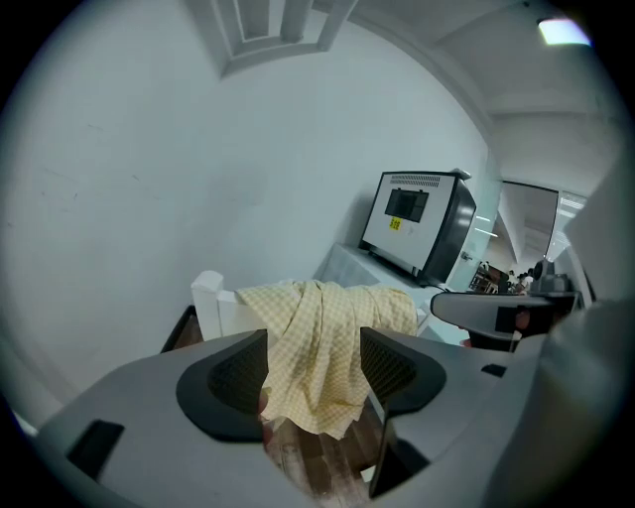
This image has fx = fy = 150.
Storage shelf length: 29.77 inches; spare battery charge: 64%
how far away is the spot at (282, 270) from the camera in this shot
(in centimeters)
Approx. 95.4 cm.
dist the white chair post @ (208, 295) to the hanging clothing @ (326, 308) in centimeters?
Approx. 11.9 cm.
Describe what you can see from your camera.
A checked cloth hangs over something white, just beyond the two dark-padded jaws of a gripper. Behind it, a boxy machine with a dark panel on its front stands on a white surface against a pale wall. On the right, the view opens into another area with a lit ceiling lamp above.
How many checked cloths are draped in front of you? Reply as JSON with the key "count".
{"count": 1}
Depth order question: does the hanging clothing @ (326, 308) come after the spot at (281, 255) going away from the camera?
No.
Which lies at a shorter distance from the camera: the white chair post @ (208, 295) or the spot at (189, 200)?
The white chair post @ (208, 295).
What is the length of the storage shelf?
29.77 inches
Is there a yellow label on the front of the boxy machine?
Yes, there is.
